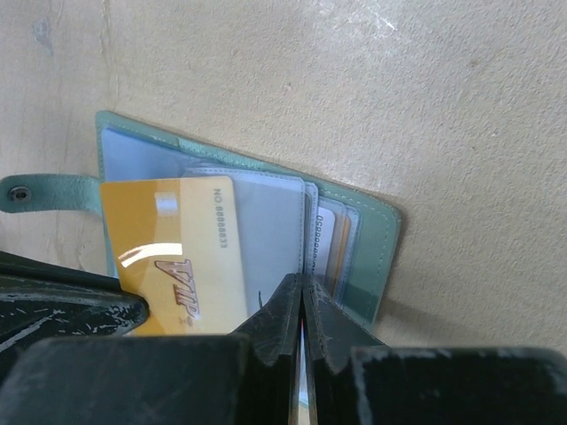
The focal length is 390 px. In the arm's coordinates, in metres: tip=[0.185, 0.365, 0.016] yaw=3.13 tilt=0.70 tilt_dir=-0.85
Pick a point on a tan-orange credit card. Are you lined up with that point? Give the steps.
Tan-orange credit card: at (170, 216)
Spot straight below the gripper: (318, 274)
Error right in the image ≈ -0.053 m
Error up in the image ≈ 0.024 m
Image right, in the arm's axes = (cos(yaw), sin(yaw)) = (cos(3.13), sin(3.13)) = (-1.000, 0.012)
Image up, in the arm's axes = (-sin(yaw), cos(yaw)) = (-0.012, -1.000)
Move = error right × image right + error up × image up = -0.053 × (-1.000, 0.012) + 0.024 × (-0.012, -1.000) = (0.053, -0.025) m
New position = tip + move = (0.185, 0.365) + (0.053, -0.025) = (0.238, 0.340) m
Distance to move = √(0.053² + (-0.025)²) = 0.059 m
Lined up (within 0.02 m)? 0.059 ≥ 0.02, so no
